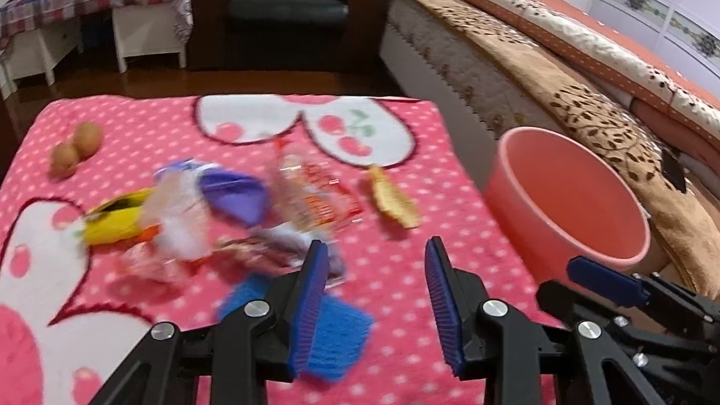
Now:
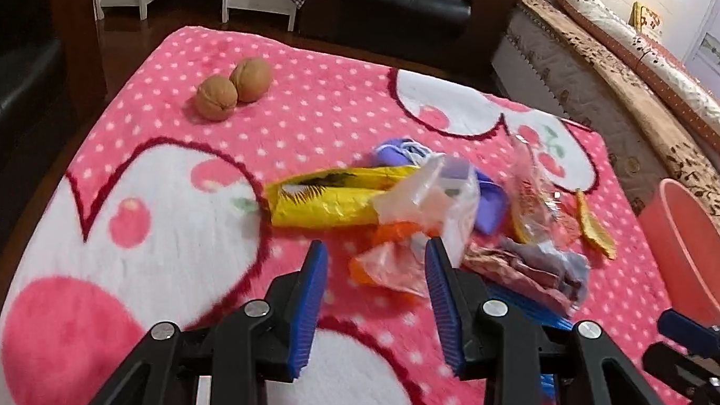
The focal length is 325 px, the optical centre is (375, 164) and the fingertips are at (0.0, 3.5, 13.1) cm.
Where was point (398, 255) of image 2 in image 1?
[151, 253]
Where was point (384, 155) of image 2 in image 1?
[161, 177]
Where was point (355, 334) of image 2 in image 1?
[140, 315]
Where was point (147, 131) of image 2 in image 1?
[25, 195]
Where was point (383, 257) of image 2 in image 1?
[135, 256]
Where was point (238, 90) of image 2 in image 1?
[77, 150]
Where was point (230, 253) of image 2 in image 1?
[71, 270]
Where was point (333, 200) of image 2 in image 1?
[117, 219]
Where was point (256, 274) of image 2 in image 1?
[85, 281]
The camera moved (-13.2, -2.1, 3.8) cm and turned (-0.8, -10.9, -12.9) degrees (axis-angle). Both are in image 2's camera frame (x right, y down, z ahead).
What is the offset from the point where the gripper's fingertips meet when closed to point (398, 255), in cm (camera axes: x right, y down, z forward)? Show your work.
Match in image 1: (151, 253)
Lens distortion: too large to triangulate
Depth by eye ~ 15.2 cm
Right of the camera = (x - centre x) * depth / focal length = (398 - 375) * 15.2 / 325 = 1.1 cm
Down from the camera = (y - centre y) * depth / focal length = (255 - 164) * 15.2 / 325 = 4.3 cm
Offset = (right, down, depth) - fingertips = (1.1, 4.3, 15.2) - (0.0, 3.5, 13.1) = (1.1, 0.8, 2.1) cm
Between the fingers? no
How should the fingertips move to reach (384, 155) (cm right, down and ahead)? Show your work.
Match in image 1: (161, 177)
Lens distortion: too large to triangulate
Depth by eye ~ 21.2 cm
Right of the camera = (x - centre x) * depth / focal length = (384 - 375) * 21.2 / 325 = 0.6 cm
Down from the camera = (y - centre y) * depth / focal length = (155 - 164) * 21.2 / 325 = -0.6 cm
Offset = (right, down, depth) - fingertips = (0.6, -0.6, 21.2) - (0.0, 3.5, 13.1) = (0.6, -4.1, 8.1) cm
Between the fingers? no
